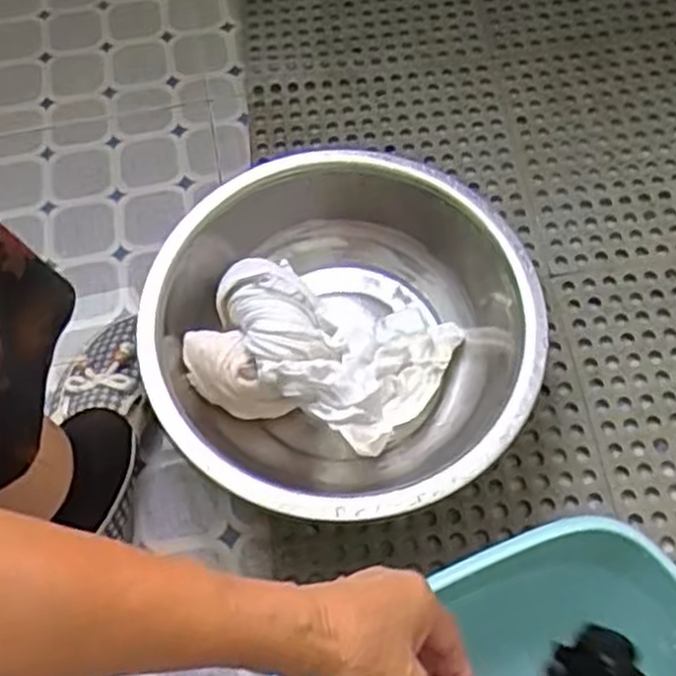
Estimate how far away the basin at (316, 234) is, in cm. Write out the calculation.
Edges: (136, 333), (548, 333)
Real size ≈ 35.8 cm
Size in the image = 548 - 136 = 412 px
Focal length ≈ 790 px
Distance = focal length * real size / size in the image = 790 * 35.8 / 412 = 68.6 cm
